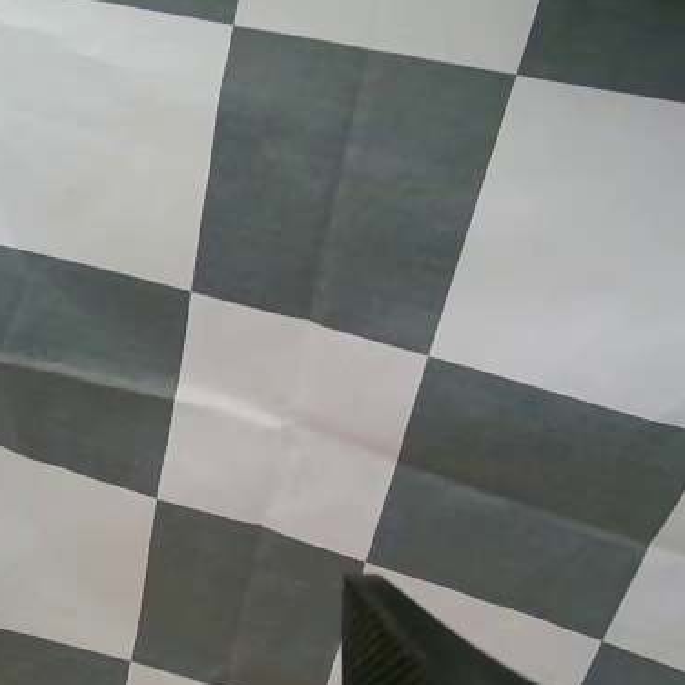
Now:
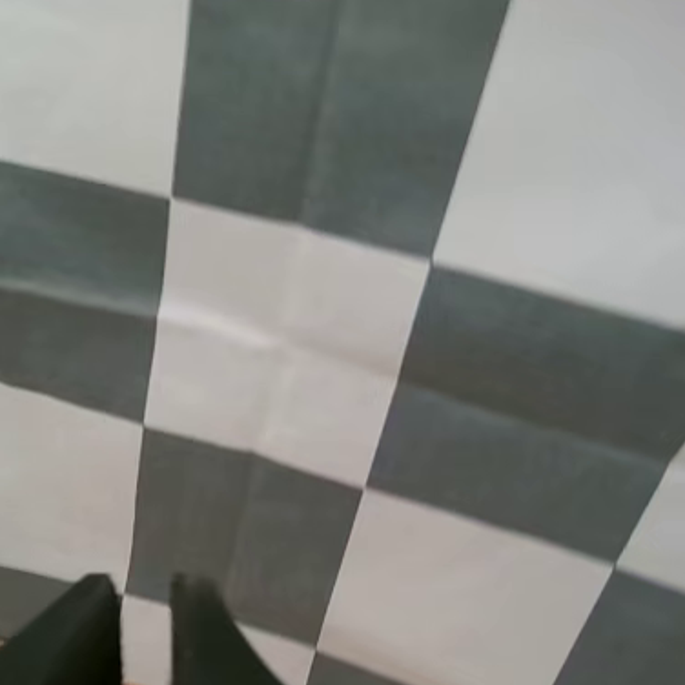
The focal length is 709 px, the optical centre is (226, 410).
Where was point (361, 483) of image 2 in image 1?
[362, 558]
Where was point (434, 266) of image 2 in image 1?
[431, 360]
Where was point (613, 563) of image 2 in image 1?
[600, 639]
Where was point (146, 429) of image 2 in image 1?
[159, 502]
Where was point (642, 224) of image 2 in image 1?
[617, 329]
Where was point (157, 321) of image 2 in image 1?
[174, 402]
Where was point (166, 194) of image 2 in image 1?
[187, 288]
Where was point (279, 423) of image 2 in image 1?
[286, 499]
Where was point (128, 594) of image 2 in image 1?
[134, 661]
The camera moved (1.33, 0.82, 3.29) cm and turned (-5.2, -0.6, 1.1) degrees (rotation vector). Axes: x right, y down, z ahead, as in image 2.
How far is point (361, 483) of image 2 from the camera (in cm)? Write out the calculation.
In image 1: (362, 558)
Lens distortion: small
With the camera's turn undone = (362, 558) rotated by (5.2, 0.6, -1.1) degrees = (370, 489)
Parallax in x = 370 - 361 = 9 px, too small to triangulate
Depth by eye ~ 46.4 cm
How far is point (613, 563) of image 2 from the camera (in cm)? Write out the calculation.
In image 1: (600, 639)
Lens distortion: small
With the camera's turn undone = (600, 639) rotated by (5.2, 0.6, -1.1) degrees = (604, 564)
Parallax in x = 604 - 613 = -9 px, too small to triangulate
Depth by eye ~ 42.7 cm
